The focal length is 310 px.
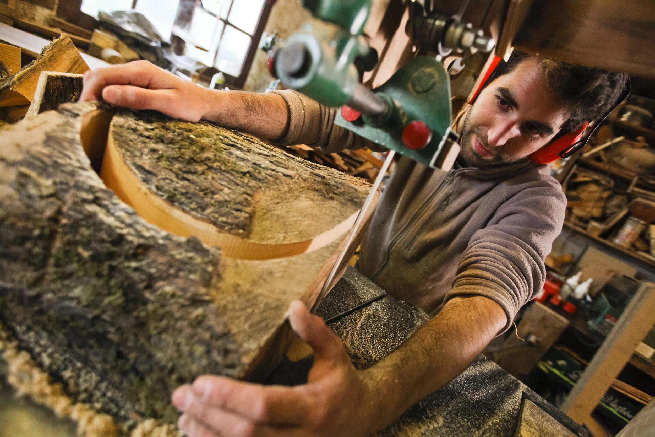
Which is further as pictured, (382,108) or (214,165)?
(214,165)

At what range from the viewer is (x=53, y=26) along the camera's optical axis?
9.83 feet

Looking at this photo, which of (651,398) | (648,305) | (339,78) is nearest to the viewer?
(339,78)

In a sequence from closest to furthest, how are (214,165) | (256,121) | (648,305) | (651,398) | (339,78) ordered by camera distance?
(339,78) → (214,165) → (256,121) → (648,305) → (651,398)

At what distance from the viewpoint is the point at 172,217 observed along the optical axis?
2.49 ft

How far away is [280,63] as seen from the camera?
565 mm

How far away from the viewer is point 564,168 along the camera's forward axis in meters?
4.15

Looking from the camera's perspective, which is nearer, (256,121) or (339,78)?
(339,78)

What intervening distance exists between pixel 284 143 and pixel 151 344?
141 cm

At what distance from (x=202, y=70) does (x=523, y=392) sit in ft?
15.2

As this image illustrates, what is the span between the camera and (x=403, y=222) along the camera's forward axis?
2.10m

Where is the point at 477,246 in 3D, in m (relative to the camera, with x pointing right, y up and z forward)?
(0.66, -0.12, 1.38)

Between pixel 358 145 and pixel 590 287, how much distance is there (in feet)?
12.3

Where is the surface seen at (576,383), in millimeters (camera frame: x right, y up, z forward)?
(2298, -1521, 2863)

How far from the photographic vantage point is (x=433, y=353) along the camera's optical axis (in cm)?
92

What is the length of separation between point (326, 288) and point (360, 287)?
65cm

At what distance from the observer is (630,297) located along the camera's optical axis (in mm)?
3465

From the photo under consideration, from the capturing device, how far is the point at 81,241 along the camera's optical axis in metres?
0.62

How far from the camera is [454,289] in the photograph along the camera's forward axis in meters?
1.23

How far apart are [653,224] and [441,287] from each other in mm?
3411

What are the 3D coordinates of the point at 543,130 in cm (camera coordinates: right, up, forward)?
(109, 44, 156)

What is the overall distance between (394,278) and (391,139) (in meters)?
1.48

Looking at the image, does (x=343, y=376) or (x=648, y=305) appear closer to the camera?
(x=343, y=376)
